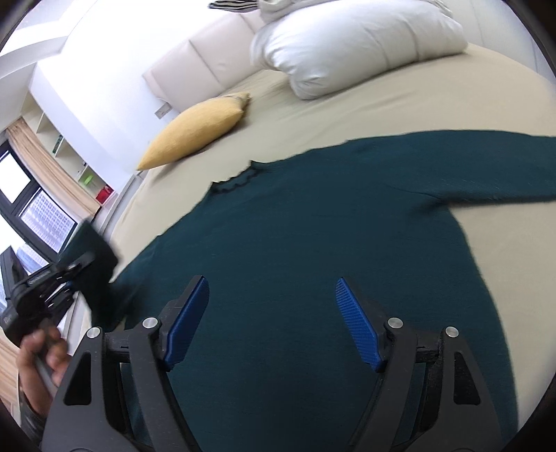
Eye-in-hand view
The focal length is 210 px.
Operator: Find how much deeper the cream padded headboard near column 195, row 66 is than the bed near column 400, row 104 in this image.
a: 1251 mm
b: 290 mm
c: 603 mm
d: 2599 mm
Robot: a: 1251 mm
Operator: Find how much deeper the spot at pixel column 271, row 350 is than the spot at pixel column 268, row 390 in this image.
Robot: 27 mm
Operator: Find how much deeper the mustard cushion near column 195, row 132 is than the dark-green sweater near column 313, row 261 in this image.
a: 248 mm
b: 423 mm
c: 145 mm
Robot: b: 423 mm
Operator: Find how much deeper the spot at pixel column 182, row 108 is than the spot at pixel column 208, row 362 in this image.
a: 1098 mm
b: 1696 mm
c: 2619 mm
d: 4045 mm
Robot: b: 1696 mm
